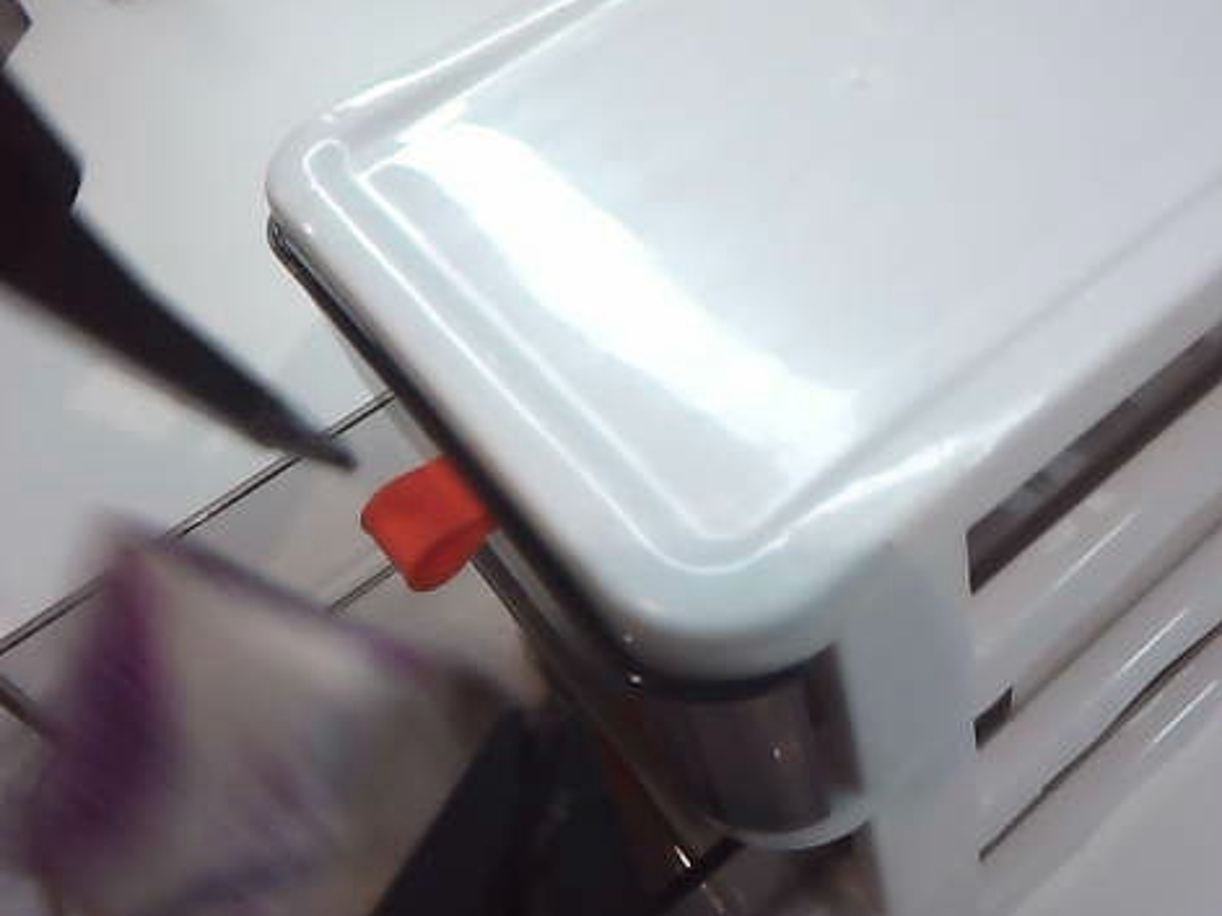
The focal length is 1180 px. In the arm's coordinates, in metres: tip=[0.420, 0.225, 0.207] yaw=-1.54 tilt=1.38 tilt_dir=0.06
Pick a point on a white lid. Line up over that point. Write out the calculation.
White lid: at (802, 221)
Spot straight below the gripper: (595, 866)
Offset right in the picture ≈ 0.026 m
Offset up in the picture ≈ 0.084 m
Picture right, in the arm's axes = (cos(yaw), sin(yaw)) = (cos(-1.54), sin(-1.54)) = (0.031, -1.000)
Picture up, in the arm's axes = (-sin(yaw), cos(yaw)) = (1.000, 0.031)
Move = offset right × picture right + offset up × picture up = 0.026 × (0.031, -1.000) + 0.084 × (1.000, 0.031) = (0.085, -0.023) m
New position = tip + move = (0.420, 0.225) + (0.085, -0.023) = (0.505, 0.202) m
Length of the move = √(0.085² + (-0.023)²) = 0.088 m
Lined up already (within 0.02 m)? 0.088 ≥ 0.02, so no
